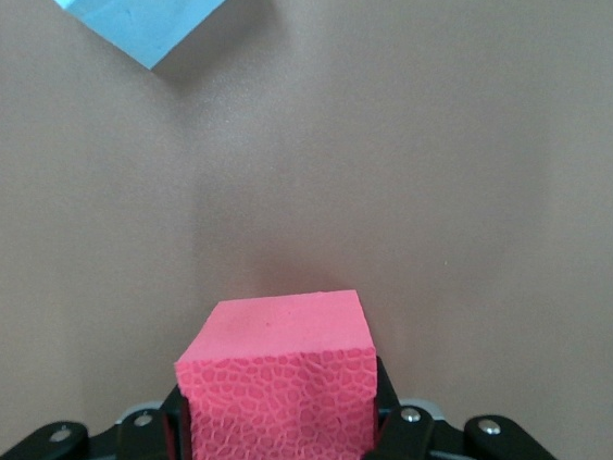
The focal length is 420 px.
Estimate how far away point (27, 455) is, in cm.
9.7
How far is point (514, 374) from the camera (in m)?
0.187
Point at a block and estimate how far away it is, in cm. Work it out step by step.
Location: (275, 374)
Edge pixels: (186, 397), (376, 383)
Size in the image = √((376 - 186)² + (397 - 383)²) = 191 px
Physical size ≈ 5.5 cm
Depth = focal length × physical size / size in the image = 420 × 5.5 / 191 = 12.1 cm
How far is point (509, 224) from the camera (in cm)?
17.9
